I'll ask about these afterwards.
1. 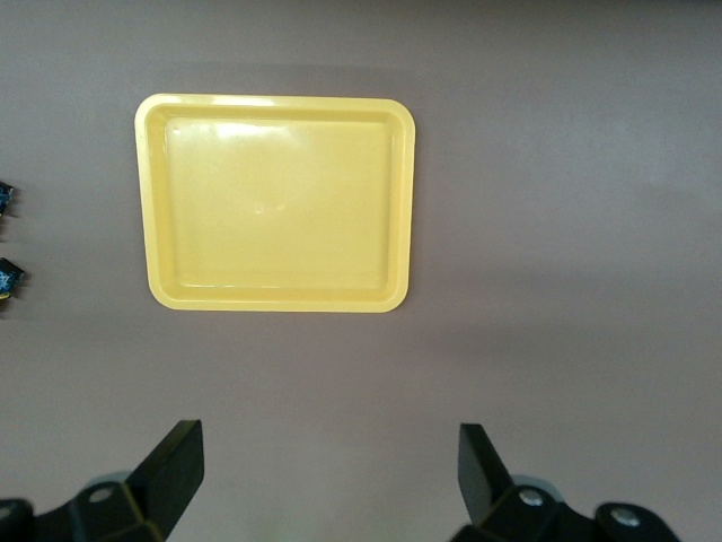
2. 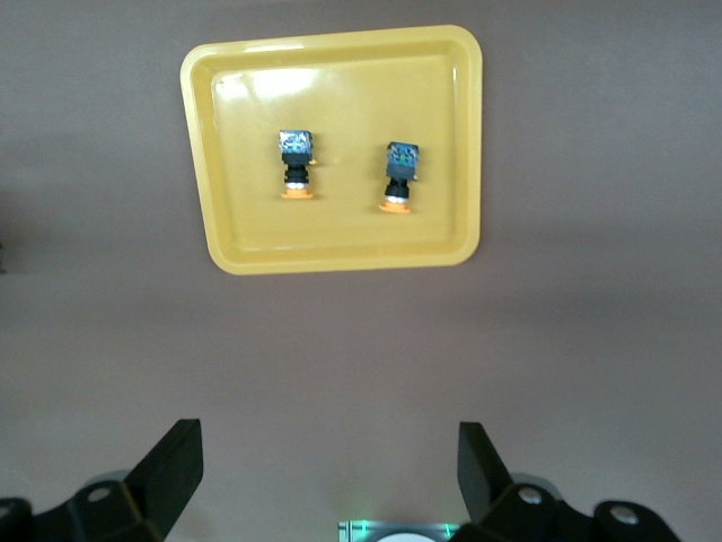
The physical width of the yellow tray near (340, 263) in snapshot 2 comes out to 33.9 cm.
